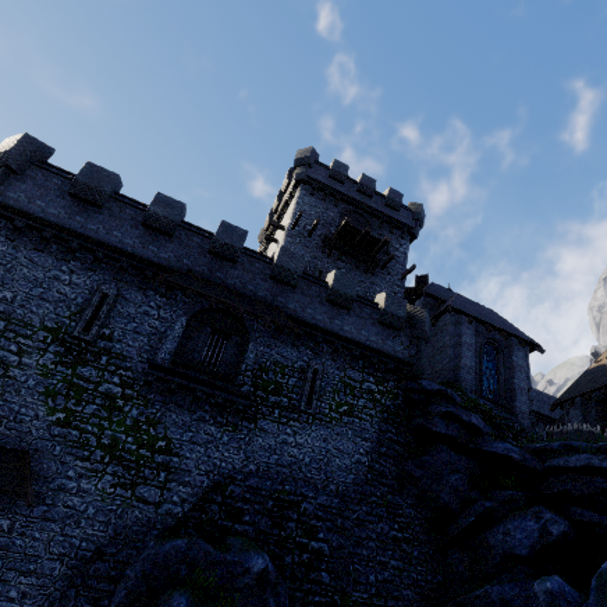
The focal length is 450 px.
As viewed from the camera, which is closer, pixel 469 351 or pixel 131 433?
pixel 131 433

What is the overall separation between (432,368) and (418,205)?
17.3m

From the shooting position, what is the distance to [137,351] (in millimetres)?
18257

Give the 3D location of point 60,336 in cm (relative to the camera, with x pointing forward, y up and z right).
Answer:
(1757, -129, -896)

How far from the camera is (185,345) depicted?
19477mm

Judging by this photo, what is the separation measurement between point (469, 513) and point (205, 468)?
11104 millimetres

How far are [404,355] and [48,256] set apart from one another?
643 inches

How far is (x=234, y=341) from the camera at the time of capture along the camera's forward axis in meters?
20.3

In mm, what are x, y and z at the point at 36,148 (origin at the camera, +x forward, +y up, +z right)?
(20576, 6493, -11159)

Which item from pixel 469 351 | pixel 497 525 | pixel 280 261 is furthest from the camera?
pixel 469 351

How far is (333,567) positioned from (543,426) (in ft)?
109

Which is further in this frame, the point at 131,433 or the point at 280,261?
the point at 280,261

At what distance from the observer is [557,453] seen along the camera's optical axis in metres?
19.0

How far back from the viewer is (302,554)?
15898 millimetres

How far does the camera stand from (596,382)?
91.2 ft

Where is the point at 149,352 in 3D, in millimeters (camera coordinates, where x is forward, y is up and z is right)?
(18399, -2039, -6044)

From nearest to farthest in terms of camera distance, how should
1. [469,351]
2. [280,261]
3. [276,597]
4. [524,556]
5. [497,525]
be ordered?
[276,597], [524,556], [497,525], [280,261], [469,351]

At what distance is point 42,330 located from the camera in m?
17.5

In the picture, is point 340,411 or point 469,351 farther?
point 469,351

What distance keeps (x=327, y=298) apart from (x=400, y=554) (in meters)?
11.8

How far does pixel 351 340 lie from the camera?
21.7 metres

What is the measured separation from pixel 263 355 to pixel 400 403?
23.5 ft

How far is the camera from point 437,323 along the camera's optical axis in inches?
1051
